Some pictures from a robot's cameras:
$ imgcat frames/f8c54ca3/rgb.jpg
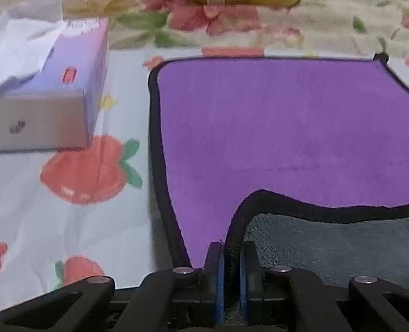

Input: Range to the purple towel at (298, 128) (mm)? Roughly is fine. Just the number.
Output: 334
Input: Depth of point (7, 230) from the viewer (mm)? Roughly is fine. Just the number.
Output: 239
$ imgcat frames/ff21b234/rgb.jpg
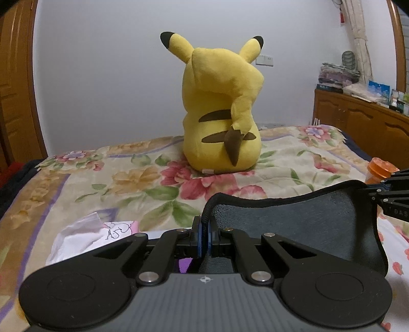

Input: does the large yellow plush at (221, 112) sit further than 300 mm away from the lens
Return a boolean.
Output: true
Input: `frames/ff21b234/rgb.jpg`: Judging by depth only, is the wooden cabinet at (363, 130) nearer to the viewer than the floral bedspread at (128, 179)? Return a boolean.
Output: false
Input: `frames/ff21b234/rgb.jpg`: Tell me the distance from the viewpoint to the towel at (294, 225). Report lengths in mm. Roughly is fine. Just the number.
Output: 194
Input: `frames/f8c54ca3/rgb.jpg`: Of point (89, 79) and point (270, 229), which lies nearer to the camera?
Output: point (270, 229)
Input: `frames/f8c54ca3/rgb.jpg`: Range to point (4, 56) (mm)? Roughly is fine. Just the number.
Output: 281
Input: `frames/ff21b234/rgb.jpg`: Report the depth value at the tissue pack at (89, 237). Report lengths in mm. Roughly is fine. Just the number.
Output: 202
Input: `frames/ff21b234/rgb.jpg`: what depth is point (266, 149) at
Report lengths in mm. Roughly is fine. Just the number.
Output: 679
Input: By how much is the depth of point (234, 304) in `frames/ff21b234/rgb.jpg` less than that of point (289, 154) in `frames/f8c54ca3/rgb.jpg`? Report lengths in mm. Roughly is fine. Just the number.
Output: 262
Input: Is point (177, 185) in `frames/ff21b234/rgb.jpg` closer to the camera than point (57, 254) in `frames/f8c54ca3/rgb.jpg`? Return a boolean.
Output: false
